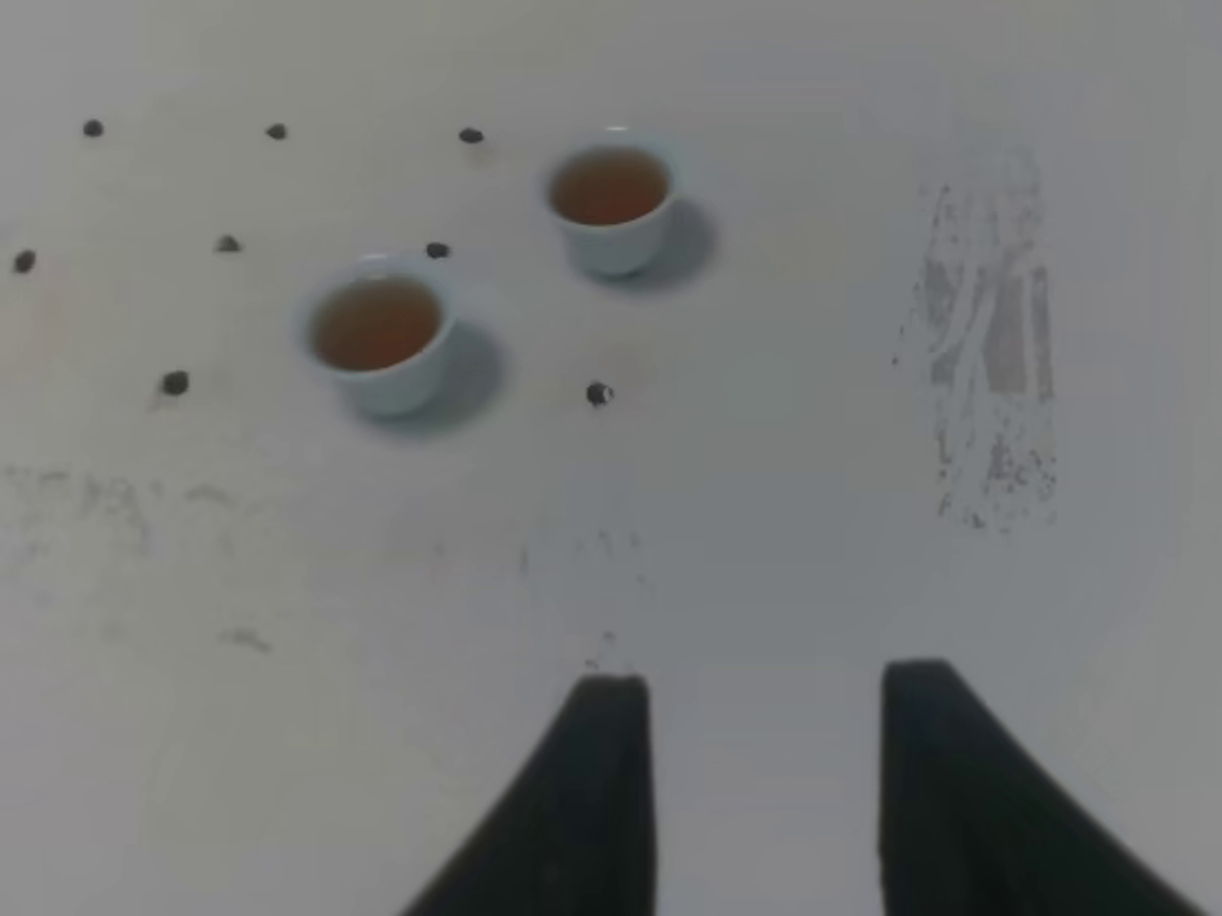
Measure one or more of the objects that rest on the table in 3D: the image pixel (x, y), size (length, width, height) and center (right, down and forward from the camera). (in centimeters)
1. white cup: [399, 390]; [4.8, 3.7, 3.2]; [-7.4, -3.0, 47.5] cm
2. white cup: [626, 249]; [4.8, 4.5, 4.4]; [0.2, -9.2, 50.4] cm

